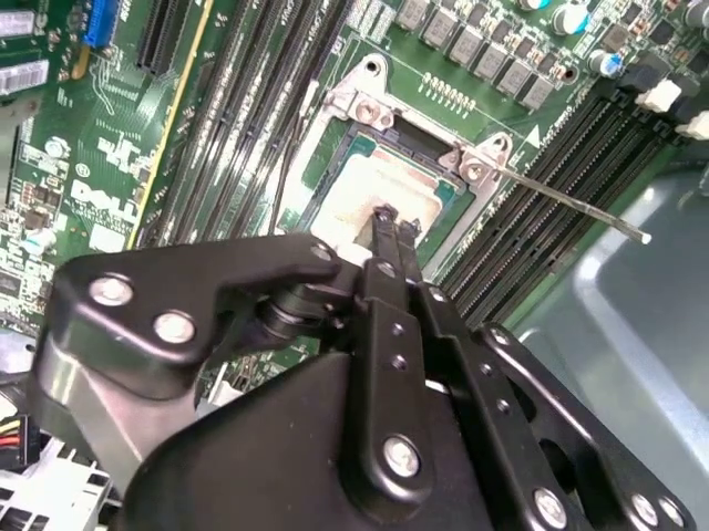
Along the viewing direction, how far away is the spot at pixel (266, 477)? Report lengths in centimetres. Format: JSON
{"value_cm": 5.7}

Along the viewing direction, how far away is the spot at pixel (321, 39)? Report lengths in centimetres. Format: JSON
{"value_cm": 14.7}

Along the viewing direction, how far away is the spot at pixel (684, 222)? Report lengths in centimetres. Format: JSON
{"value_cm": 16.0}

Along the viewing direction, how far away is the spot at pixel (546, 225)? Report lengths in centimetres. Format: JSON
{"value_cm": 18.2}

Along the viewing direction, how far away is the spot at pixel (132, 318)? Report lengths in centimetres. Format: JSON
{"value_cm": 6.5}

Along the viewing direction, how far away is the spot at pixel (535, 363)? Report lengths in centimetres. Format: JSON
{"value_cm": 11.5}

